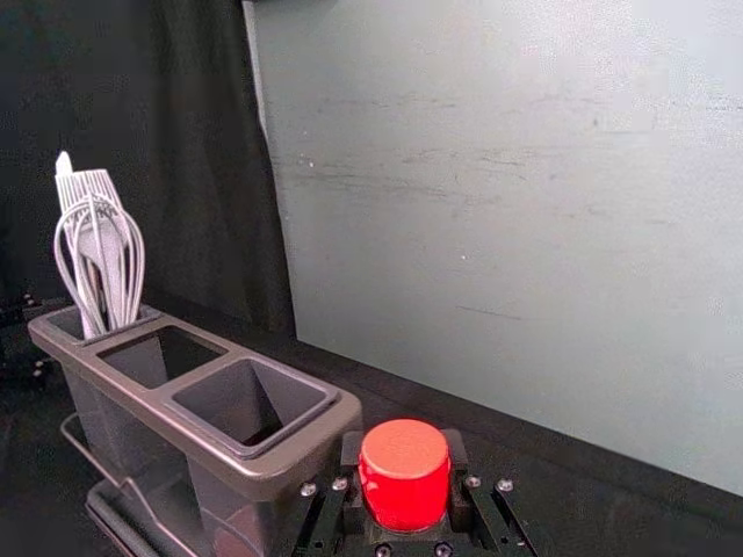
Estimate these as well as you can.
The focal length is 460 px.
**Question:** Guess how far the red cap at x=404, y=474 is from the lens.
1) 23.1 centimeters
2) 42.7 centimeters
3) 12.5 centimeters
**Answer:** 3)

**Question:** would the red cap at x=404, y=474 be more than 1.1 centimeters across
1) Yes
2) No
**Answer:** 1)

